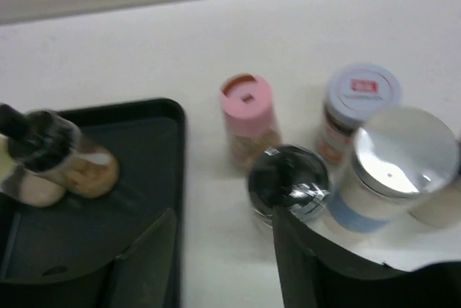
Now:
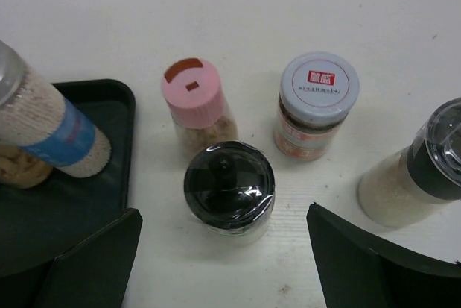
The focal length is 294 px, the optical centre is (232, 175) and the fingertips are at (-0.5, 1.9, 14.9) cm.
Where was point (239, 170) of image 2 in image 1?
[298, 169]
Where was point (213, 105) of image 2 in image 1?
[265, 115]
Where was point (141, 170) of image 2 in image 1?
[194, 179]
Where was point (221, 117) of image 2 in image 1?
[270, 126]
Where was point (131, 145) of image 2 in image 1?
[183, 156]
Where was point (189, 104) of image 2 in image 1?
[244, 114]
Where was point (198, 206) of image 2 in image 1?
[261, 203]
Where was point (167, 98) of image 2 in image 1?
[225, 109]
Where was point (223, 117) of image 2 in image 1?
[272, 126]
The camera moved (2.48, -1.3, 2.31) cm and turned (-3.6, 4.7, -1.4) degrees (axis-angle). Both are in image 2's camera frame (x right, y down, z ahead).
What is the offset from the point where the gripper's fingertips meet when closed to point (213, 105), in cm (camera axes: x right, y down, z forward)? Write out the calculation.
Match in image 1: (265, 115)
Lens distortion: small
With the camera's turn undone = (265, 115) rotated by (3.6, -4.7, 1.4) degrees = (243, 96)
Disparity in x = 243 − 213 = 30 px
Pixels from centre = 243 − 232 = 11 px
Depth = (focal length × move right − pixels from centre × move ahead) ÷ disparity = (294 × 2.48 − 11 × 2.31) ÷ 30 = (729.12 − 25.41) ÷ 30 = 703.71 ÷ 30 = 23.5 cm
Right of the camera = (x − centre x) × depth ÷ focal length = (213 − 232) × 23.5 ÷ 294 = -1.5 cm
Down from the camera = (y − centre y) × depth ÷ focal length = (105 − 175) × 23.5 ÷ 294 = -5.6 cm
Offset = (right, down, depth) − fingertips = (-1.5, -5.6, 23.5) − (-0.5, 1.9, 14.9) = (-1.0, -7.5, 8.6) cm
Between the fingers? no
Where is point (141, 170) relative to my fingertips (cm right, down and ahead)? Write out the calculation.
Match in image 1: (194, 179)
Lens distortion: small
With the camera's turn undone = (194, 179) rotated by (3.6, -4.7, 1.4) degrees = (169, 159)
Disparity in x = 169 − 141 = 28 px
Pixels from centre = 169 − 232 = -63 px
Depth = (focal length × move right − pixels from centre × move ahead) ÷ disparity = (294 × 2.48 − (-63) × 2.31) ÷ 28 = (729.12 − (-145.53)) ÷ 28 = 874.65 ÷ 28 = 31.2 cm
Right of the camera = (x − centre x) × depth ÷ focal length = (141 − 232) × 31.2 ÷ 294 = -9.7 cm
Down from the camera = (y − centre y) × depth ÷ focal length = (170 − 175) × 31.2 ÷ 294 = -0.5 cm
Offset = (right, down, depth) − fingertips = (-9.7, -0.5, 31.2) − (-0.5, 1.9, 14.9) = (-9.2, -2.4, 16.3) cm
Between the fingers? no
